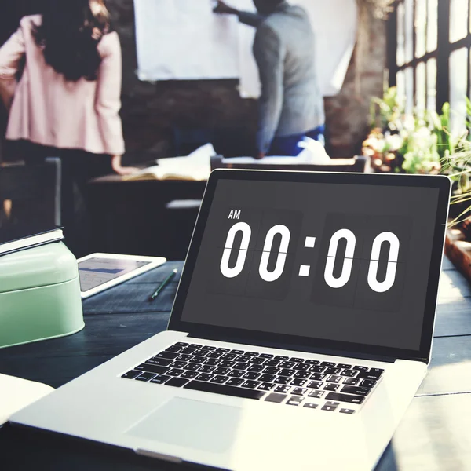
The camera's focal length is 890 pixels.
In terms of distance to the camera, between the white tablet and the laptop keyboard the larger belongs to the white tablet.
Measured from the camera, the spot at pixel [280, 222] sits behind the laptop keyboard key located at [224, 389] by 9 inches.
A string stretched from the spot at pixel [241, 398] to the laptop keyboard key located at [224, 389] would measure 1 inch.
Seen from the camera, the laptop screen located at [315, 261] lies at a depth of 44 inches.
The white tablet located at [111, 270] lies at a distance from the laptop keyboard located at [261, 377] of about 24 inches.
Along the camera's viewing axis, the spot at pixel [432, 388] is 39 inches out.
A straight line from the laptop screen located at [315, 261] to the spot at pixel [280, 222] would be 3 inches long.
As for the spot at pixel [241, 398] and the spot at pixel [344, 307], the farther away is the spot at pixel [344, 307].
